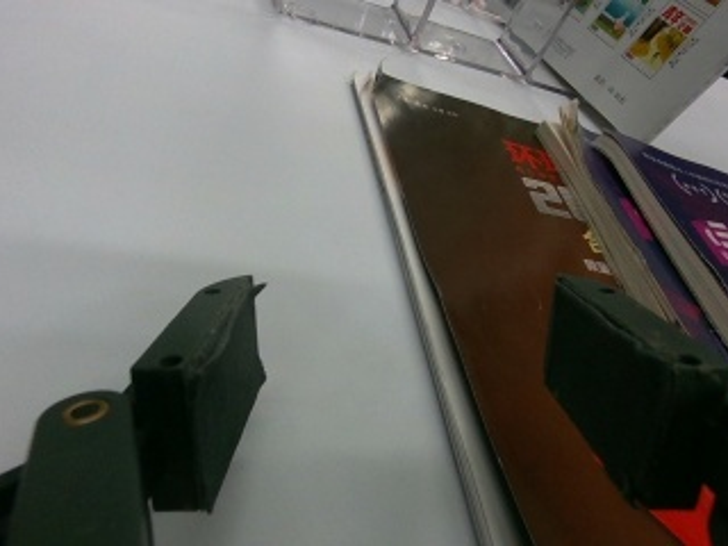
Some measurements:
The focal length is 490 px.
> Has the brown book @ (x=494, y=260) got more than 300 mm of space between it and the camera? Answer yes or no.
no
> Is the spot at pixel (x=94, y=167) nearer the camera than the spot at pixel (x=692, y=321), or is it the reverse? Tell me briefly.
The spot at pixel (x=94, y=167) is nearer.
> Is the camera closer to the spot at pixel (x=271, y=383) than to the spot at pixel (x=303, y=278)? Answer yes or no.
yes
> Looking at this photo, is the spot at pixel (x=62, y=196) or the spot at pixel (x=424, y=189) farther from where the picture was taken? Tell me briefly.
The spot at pixel (x=424, y=189) is farther.
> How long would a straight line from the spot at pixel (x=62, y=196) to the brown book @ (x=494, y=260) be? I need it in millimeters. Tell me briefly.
The distance is about 133 mm.
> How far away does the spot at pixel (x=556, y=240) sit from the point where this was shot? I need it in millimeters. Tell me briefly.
Somewhere near 194 mm.
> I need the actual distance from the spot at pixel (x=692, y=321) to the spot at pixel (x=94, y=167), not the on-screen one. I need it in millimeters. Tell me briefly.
roughly 202 mm
